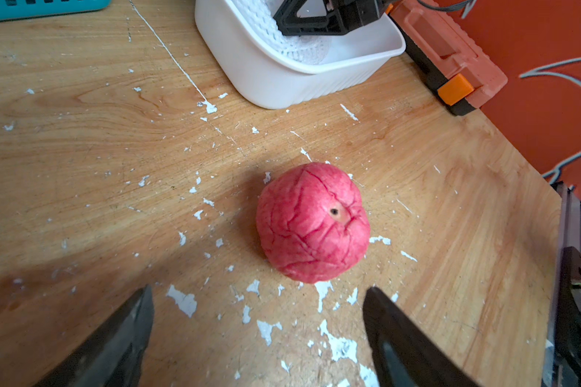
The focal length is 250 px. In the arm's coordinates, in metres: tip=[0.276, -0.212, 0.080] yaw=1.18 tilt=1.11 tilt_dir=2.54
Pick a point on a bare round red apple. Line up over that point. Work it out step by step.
Bare round red apple: pixel (311, 215)
Where the gripper would land: (216, 313)
Error right in the image ≈ 0.032 m
Error up in the image ≈ 0.039 m
Image right, in the arm's axes = (cos(yaw), sin(yaw)) = (cos(1.18), sin(1.18)) = (0.381, 0.925)
Image up, in the arm's axes = (-sin(yaw), cos(yaw)) = (-0.925, 0.381)
Move = error right × image right + error up × image up = 0.032 × (0.381, 0.925) + 0.039 × (-0.925, 0.381) = (-0.024, 0.044) m
Target = tip + move = (0.276, -0.212) + (-0.024, 0.044) = (0.252, -0.168) m
Distance to move = √((-0.024)² + 0.044²) = 0.050 m
Lined up already (within 0.02 m)? 0.050 ≥ 0.02, so no
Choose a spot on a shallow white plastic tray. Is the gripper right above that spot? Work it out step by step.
Shallow white plastic tray: pixel (276, 82)
Where the gripper would land: (216, 313)
Error right in the image ≈ 0.023 m
Error up in the image ≈ 0.151 m
Image right, in the arm's axes = (cos(yaw), sin(yaw)) = (cos(1.18), sin(1.18)) = (0.381, 0.925)
Image up, in the arm's axes = (-sin(yaw), cos(yaw)) = (-0.925, 0.381)
Move = error right × image right + error up × image up = 0.023 × (0.381, 0.925) + 0.151 × (-0.925, 0.381) = (-0.131, 0.079) m
Target = tip + move = (0.276, -0.212) + (-0.131, 0.079) = (0.145, -0.133) m
Distance to move = √((-0.131)² + 0.079²) = 0.153 m
Lined up (within 0.02 m)? 0.153 ≥ 0.02, so no
